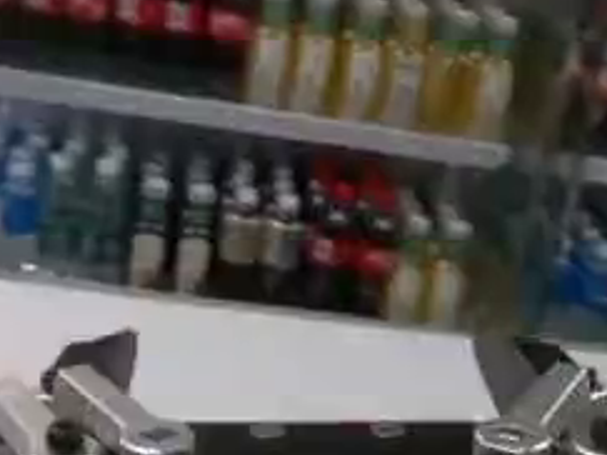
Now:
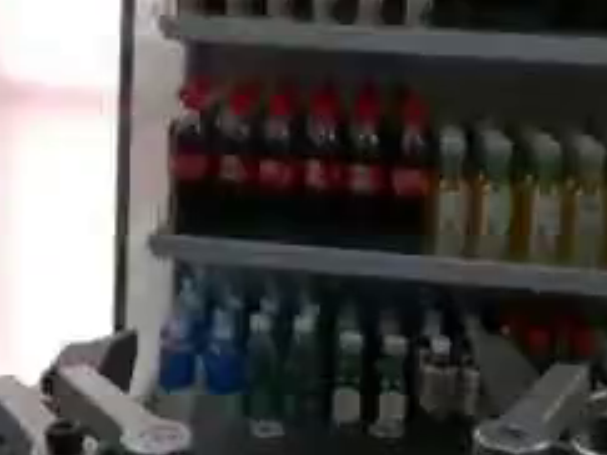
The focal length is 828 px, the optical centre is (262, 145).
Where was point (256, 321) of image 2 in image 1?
[56, 160]
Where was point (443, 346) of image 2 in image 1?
[250, 196]
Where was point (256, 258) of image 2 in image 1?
[60, 94]
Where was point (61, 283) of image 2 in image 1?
out of view
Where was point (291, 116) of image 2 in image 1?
out of view
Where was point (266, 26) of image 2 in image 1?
out of view
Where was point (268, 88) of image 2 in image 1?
out of view
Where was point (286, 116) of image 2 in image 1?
out of view
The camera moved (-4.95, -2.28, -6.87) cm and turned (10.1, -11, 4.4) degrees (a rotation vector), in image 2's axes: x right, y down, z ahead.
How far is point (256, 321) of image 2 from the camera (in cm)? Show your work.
Match in image 1: (56, 160)
Lens distortion: small
With the camera's turn undone = (56, 160) rotated by (-10.1, 11, -4.4) degrees = (224, 315)
Shift in x = 224 − 256 = -32 px
Pixels from centre = 224 − 262 = -38 px
Depth = (focal length × move right − pixels from centre × move ahead) / shift = (828 × (-4.95) − (-38) × (-6.87)) / (-32) = (-4098.6 − 261.06) / (-32) = -4359.66 / (-32) = 136.2 cm
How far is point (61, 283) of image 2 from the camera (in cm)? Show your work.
Match in image 1: out of view, so can't triangulate
Depth ≈ 207.1 cm
